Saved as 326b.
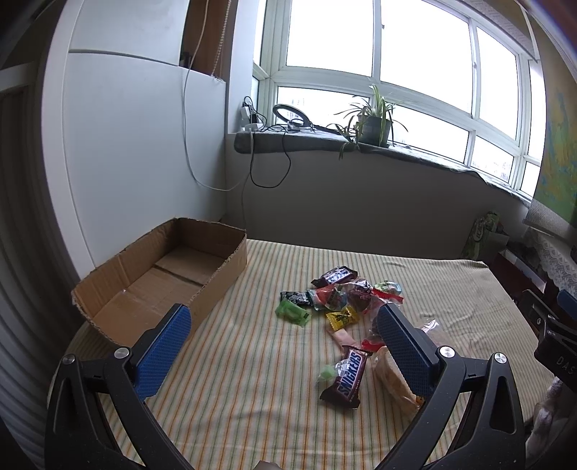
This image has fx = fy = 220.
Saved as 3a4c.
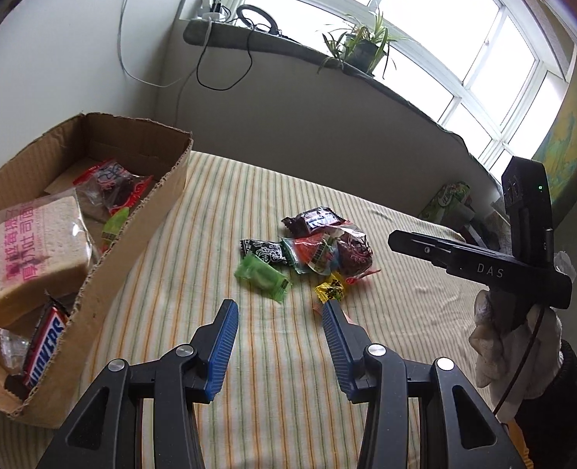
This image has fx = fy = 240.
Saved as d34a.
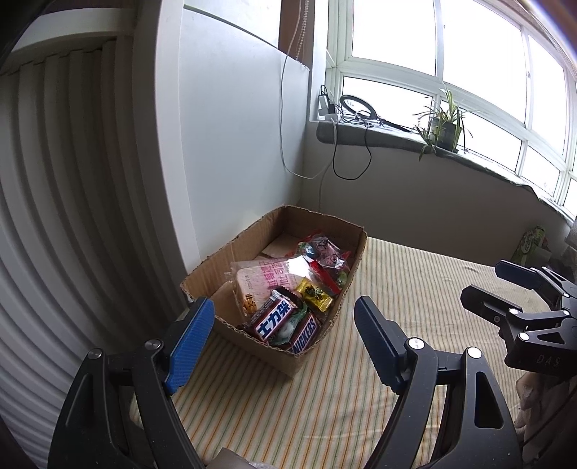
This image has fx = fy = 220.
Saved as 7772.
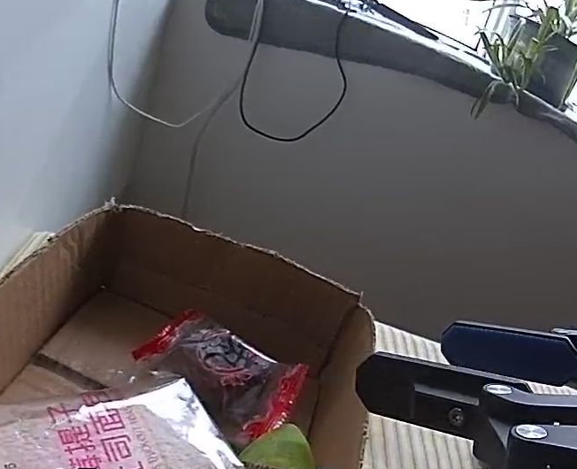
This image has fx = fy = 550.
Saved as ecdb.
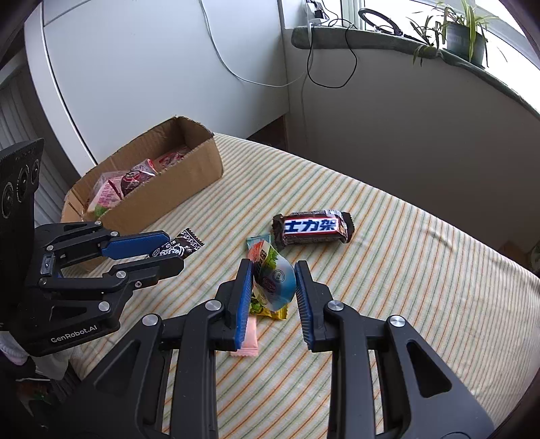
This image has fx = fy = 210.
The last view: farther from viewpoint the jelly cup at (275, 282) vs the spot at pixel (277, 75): The spot at pixel (277, 75)
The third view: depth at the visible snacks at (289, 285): 28 centimetres
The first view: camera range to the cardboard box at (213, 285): 26 centimetres
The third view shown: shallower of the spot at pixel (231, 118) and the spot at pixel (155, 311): The spot at pixel (231, 118)
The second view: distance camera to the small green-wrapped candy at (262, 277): 19 centimetres
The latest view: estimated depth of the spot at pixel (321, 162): 74 centimetres
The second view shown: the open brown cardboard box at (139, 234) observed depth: 14 centimetres
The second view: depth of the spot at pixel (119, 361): 6 centimetres
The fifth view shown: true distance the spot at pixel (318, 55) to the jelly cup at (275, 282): 63 centimetres
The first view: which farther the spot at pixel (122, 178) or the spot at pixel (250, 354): The spot at pixel (122, 178)
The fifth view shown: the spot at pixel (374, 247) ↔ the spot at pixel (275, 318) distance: 12 centimetres
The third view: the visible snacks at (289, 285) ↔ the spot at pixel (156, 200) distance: 19 centimetres
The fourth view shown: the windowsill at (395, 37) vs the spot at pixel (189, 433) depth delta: 47 centimetres
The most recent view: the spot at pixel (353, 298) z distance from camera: 16 centimetres
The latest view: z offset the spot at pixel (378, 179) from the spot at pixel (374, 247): 43 centimetres
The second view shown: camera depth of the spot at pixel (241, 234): 22 centimetres
